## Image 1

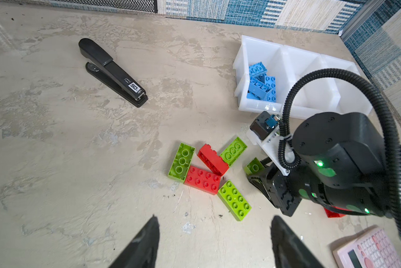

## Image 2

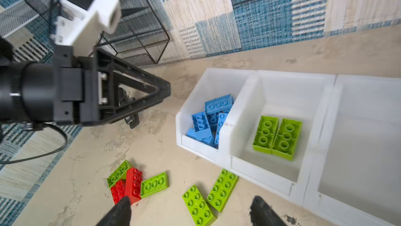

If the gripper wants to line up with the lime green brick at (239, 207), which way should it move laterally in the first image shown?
Right
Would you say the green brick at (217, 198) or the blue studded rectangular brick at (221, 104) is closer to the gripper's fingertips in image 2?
The green brick
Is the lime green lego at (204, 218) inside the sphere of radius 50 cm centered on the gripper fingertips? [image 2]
Yes
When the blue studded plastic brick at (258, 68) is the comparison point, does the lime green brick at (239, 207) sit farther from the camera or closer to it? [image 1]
Closer
